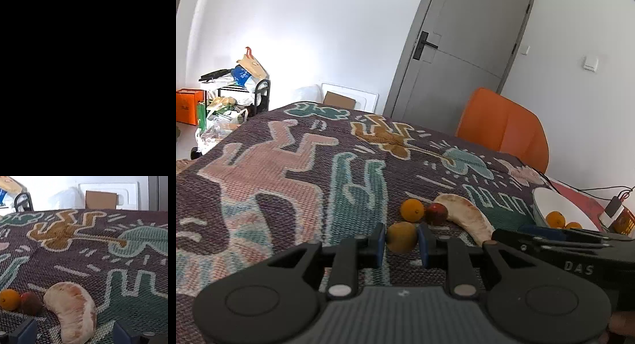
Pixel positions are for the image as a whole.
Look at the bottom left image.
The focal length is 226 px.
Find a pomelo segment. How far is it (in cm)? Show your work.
Location: (73, 313)
Edge pixels: (58, 319), (95, 303)
Apparent size = √((95 - 58)² + (319 - 303)²) = 40 px
True size ≈ 3.9 cm
Depth = focal length · true size / apparent size = 226 · 3.9 / 40 = 22.0 cm
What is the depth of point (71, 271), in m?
0.292
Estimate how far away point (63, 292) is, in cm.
24.0
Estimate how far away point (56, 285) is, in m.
0.254
